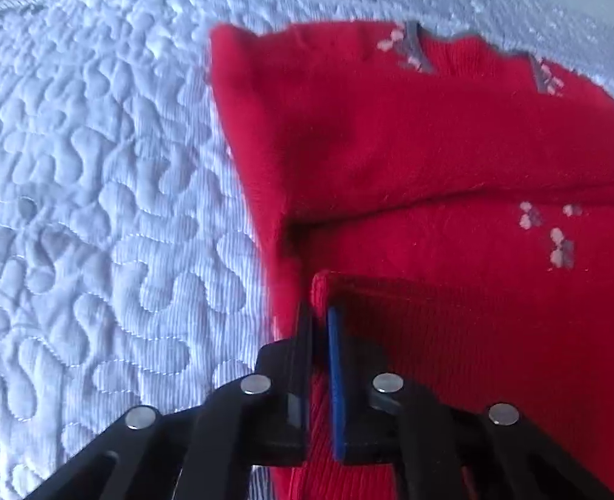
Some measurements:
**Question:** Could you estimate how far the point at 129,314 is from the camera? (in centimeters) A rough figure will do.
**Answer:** 16

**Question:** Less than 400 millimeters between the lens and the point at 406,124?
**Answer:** Yes

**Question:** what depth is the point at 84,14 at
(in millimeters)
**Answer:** 233

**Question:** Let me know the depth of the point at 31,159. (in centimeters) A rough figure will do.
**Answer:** 18

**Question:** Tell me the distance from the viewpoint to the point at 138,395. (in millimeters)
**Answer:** 149

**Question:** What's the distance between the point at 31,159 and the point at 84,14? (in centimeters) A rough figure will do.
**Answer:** 16

